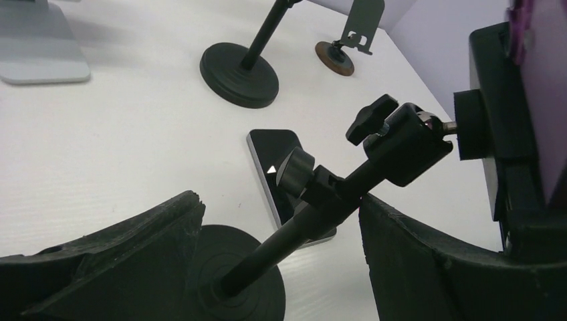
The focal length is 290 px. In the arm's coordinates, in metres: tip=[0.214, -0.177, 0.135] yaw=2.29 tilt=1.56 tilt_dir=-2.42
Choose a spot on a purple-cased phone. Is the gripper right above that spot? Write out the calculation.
Purple-cased phone: pixel (536, 16)
Where the gripper would land: (278, 195)
Offset right in the picture ≈ 0.030 m
Offset up in the picture ≈ 0.011 m
Picture right, in the arm's axes = (cos(yaw), sin(yaw)) = (cos(2.29), sin(2.29)) = (-0.659, 0.752)
Picture up, in the arm's axes = (-sin(yaw), cos(yaw)) = (-0.752, -0.659)
Move = offset right × picture right + offset up × picture up = 0.030 × (-0.659, 0.752) + 0.011 × (-0.752, -0.659) = (-0.028, 0.015) m
Target = tip + move = (0.214, -0.177) + (-0.028, 0.015) = (0.186, -0.162) m
Length of the move = √((-0.028)² + 0.015²) = 0.032 m
Lined up (within 0.02 m)? 0.032 ≥ 0.02, so no
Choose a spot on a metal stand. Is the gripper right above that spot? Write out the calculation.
Metal stand: pixel (42, 59)
Where the gripper would land: (278, 195)
Offset right in the picture ≈ -0.188 m
Offset up in the picture ≈ 0.159 m
Picture right, in the arm's axes = (cos(yaw), sin(yaw)) = (cos(2.29), sin(2.29)) = (-0.659, 0.752)
Picture up, in the arm's axes = (-sin(yaw), cos(yaw)) = (-0.752, -0.659)
Move = offset right × picture right + offset up × picture up = -0.188 × (-0.659, 0.752) + 0.159 × (-0.752, -0.659) = (0.004, -0.246) m
Target = tip + move = (0.214, -0.177) + (0.004, -0.246) = (0.218, -0.423) m
Length of the move = √(0.004² + (-0.246)²) = 0.246 m
Lined up (within 0.02 m)? 0.246 ≥ 0.02, so no
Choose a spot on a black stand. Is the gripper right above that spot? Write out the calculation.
Black stand: pixel (239, 75)
Where the gripper would land: (278, 195)
Offset right in the picture ≈ -0.009 m
Offset up in the picture ≈ 0.247 m
Picture right, in the arm's axes = (cos(yaw), sin(yaw)) = (cos(2.29), sin(2.29)) = (-0.659, 0.752)
Picture up, in the arm's axes = (-sin(yaw), cos(yaw)) = (-0.752, -0.659)
Move = offset right × picture right + offset up × picture up = -0.009 × (-0.659, 0.752) + 0.247 × (-0.752, -0.659) = (-0.180, -0.170) m
Target = tip + move = (0.214, -0.177) + (-0.180, -0.170) = (0.034, -0.347) m
Length of the move = √((-0.180)² + (-0.170)²) = 0.248 m
Lined up (within 0.02 m)? 0.248 ≥ 0.02, so no
